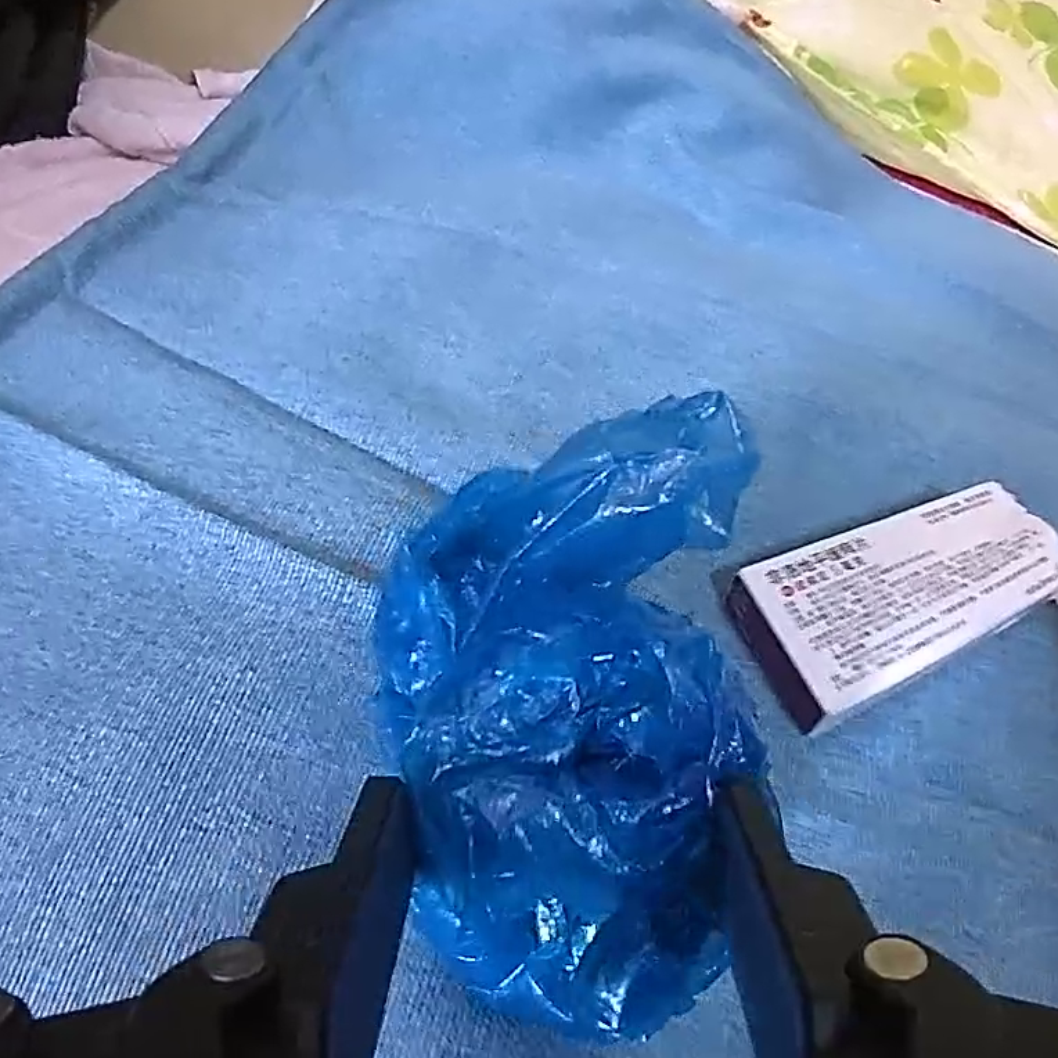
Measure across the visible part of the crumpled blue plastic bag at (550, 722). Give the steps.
Real size ~ 5.7 cm
Endpoints: (379, 728), (751, 715)
Apparent size = sqrt((751 - 379)**2 + (728 - 715)**2) = 372 px
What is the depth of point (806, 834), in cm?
18.1
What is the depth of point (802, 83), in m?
0.521
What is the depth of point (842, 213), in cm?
42.8
